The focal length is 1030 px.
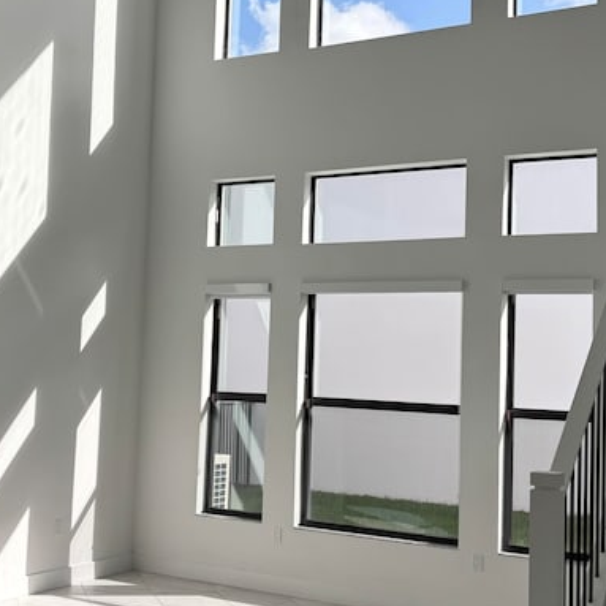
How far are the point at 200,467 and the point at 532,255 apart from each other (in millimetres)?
2924

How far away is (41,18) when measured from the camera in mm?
6985

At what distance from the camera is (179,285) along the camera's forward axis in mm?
7870

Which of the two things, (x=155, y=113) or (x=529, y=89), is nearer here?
(x=529, y=89)

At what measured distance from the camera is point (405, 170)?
23.5 feet

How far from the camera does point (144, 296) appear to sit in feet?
26.3

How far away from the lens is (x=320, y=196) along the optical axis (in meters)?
7.45

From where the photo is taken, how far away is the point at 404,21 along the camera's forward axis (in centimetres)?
725

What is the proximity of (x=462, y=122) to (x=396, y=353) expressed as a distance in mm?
1609

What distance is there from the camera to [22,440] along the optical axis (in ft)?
22.4

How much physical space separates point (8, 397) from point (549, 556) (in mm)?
4298

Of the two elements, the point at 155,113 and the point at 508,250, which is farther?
the point at 155,113

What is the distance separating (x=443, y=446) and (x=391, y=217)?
1594mm

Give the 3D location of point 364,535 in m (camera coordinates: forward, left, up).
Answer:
(7.02, -0.41, -1.57)

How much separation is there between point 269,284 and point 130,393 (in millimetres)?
1436

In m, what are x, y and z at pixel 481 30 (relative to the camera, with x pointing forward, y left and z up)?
(6.84, -1.18, 1.80)

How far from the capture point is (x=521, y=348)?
6676 millimetres

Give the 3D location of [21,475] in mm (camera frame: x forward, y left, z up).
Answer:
(6828, 1894, -1161)

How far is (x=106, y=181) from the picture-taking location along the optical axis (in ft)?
25.0

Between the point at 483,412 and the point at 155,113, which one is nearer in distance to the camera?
the point at 483,412

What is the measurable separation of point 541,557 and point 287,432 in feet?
13.3
